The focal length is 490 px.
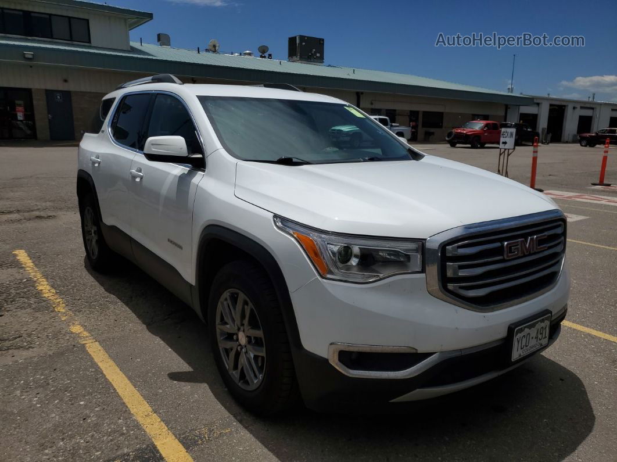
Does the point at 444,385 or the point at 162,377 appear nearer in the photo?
the point at 444,385

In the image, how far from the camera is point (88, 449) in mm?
2449

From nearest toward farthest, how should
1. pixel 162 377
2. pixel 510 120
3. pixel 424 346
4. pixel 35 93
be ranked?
pixel 424 346 < pixel 162 377 < pixel 35 93 < pixel 510 120

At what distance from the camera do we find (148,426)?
2.65 metres

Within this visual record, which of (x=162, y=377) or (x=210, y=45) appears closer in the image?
(x=162, y=377)

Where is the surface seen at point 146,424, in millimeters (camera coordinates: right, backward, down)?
(-887, -2662, 1056)

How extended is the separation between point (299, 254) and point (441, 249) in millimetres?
630

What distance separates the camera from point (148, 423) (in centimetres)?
267

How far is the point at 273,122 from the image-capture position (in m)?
3.44

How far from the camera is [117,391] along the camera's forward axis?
2.97m

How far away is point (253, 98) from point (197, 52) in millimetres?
37464

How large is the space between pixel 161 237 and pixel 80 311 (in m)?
1.36

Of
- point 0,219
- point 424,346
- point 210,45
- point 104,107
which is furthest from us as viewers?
point 210,45

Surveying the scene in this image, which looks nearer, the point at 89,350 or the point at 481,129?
the point at 89,350

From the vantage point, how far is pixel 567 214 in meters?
9.12

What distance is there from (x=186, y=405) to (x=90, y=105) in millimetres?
28613

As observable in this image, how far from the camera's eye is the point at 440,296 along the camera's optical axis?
2166mm

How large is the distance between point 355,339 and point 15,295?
12.3 ft

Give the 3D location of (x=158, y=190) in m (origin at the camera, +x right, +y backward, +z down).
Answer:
(-1.05, -3.41, -0.28)

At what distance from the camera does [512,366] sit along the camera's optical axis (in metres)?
2.43

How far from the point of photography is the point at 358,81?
36688mm

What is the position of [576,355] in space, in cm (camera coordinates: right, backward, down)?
(194, -352, 90)

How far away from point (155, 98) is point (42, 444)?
2635 mm
